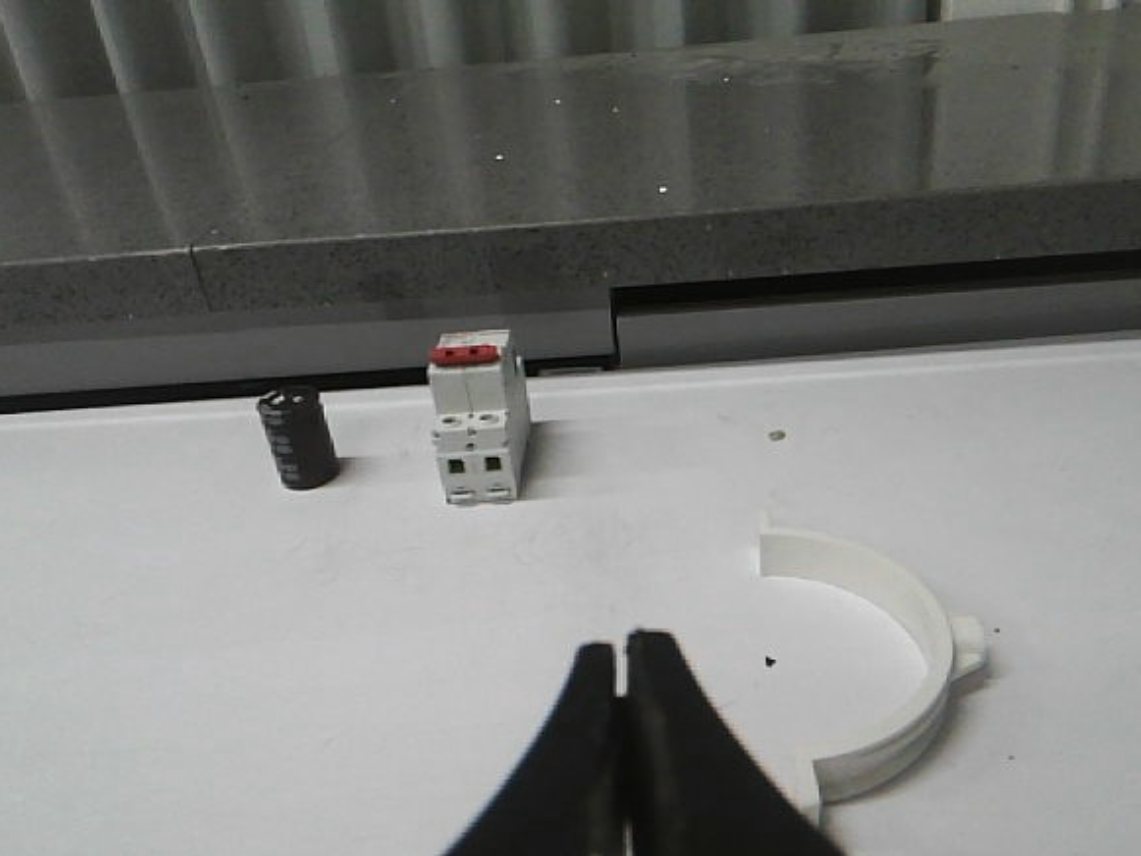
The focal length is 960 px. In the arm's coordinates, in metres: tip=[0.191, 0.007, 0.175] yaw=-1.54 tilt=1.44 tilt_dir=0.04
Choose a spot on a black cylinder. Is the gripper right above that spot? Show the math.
Black cylinder: at (293, 417)
Where the gripper would land: below the image
Offset right in the image ≈ -0.175 m
Offset up in the image ≈ 0.339 m
Image right, in the arm's axes = (cos(yaw), sin(yaw)) = (cos(-1.54), sin(-1.54)) = (0.031, -1.000)
Image up, in the arm's axes = (-sin(yaw), cos(yaw)) = (1.000, 0.031)
Move = offset right * image right + offset up * image up = -0.175 * (0.031, -1.000) + 0.339 * (1.000, 0.031) = (0.334, 0.186) m
Target = tip + move = (0.191, 0.007) + (0.334, 0.186) = (0.525, 0.193) m
Distance to move = sqrt(0.334^2 + 0.186^2) = 0.382 m
Lined up (within 0.02 m)? 0.382 >= 0.02, so no
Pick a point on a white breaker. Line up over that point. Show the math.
White breaker: at (476, 374)
Where the gripper would land: below the image
Offset right in the image ≈ -0.079 m
Offset up in the image ≈ 0.326 m
Image right, in the arm's axes = (cos(yaw), sin(yaw)) = (cos(-1.54), sin(-1.54)) = (0.031, -1.000)
Image up, in the arm's axes = (-sin(yaw), cos(yaw)) = (1.000, 0.031)
Move = offset right * image right + offset up * image up = -0.079 * (0.031, -1.000) + 0.326 * (1.000, 0.031) = (0.324, 0.089) m
Target = tip + move = (0.191, 0.007) + (0.324, 0.089) = (0.515, 0.096) m
Distance to move = sqrt(0.324^2 + 0.089^2) = 0.336 m
Lined up already (within 0.02 m)? 0.336 >= 0.02, so no
